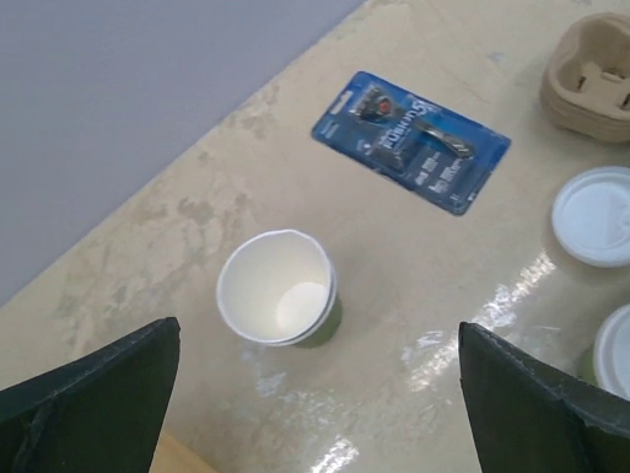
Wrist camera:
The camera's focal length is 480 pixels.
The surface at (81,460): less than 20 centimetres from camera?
Yes.

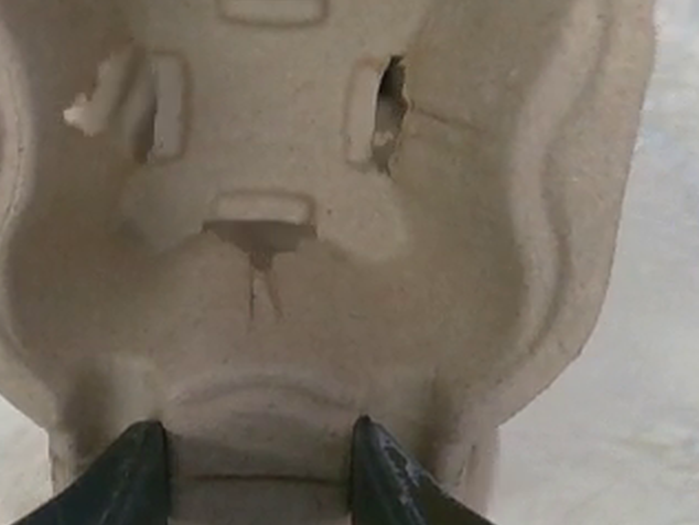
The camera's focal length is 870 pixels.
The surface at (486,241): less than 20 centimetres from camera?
Yes.

